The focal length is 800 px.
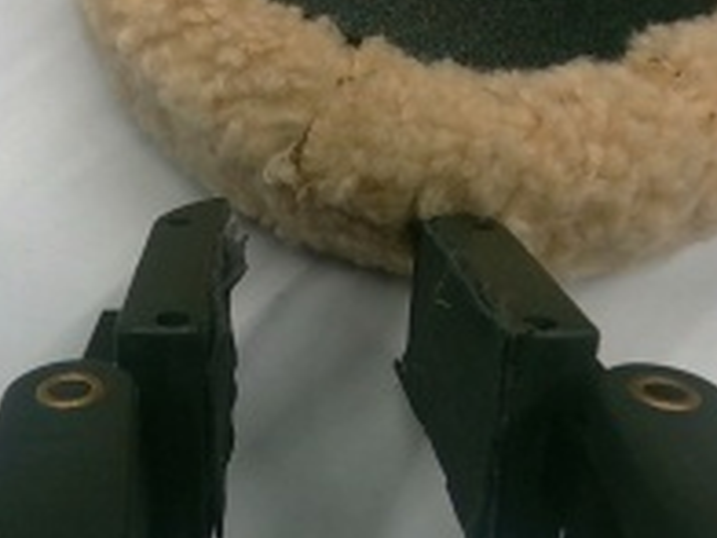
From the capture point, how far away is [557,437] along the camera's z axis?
7.9 centimetres

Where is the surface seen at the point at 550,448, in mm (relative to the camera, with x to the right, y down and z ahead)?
(18, 18, 79)

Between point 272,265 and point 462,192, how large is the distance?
28 mm

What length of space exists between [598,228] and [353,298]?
3.4 centimetres

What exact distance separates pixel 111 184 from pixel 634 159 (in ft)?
0.248

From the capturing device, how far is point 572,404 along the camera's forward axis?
78mm

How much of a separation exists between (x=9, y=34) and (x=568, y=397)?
4.45 inches

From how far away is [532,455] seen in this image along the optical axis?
0.259 ft

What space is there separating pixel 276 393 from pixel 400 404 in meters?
0.018

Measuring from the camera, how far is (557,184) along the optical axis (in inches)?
4.10

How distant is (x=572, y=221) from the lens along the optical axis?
10.7 cm

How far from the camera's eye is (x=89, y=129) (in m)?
0.128

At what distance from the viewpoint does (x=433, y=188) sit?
10.3 cm

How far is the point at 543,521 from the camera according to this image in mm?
81

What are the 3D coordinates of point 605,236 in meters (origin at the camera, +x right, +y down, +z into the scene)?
(0.032, -0.004, 0.109)

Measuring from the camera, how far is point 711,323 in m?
0.122

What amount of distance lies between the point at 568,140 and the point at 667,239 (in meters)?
0.023

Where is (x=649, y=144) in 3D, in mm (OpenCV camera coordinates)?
(37, -16, 107)
